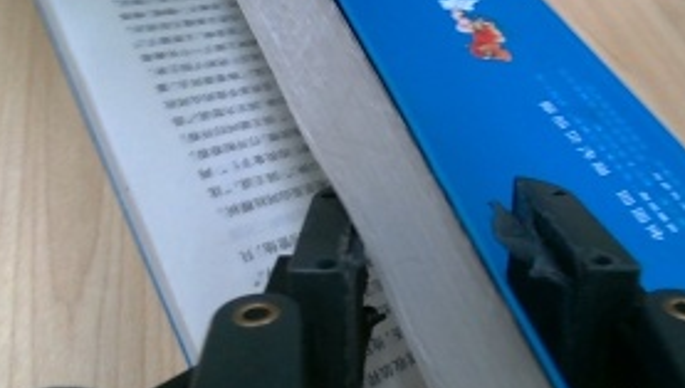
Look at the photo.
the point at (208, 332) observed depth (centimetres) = 6.7
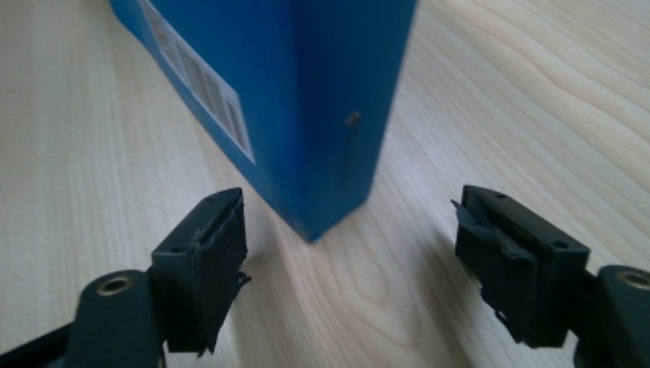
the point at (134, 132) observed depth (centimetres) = 13.4
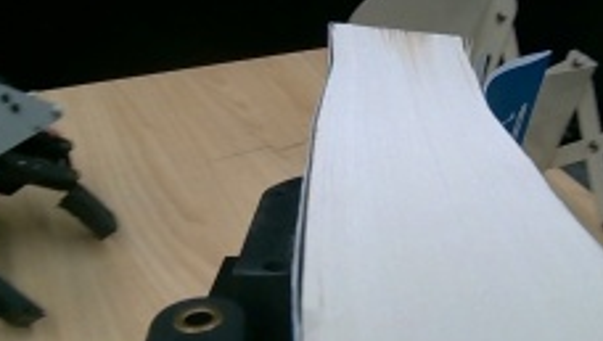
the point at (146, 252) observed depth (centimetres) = 41.9
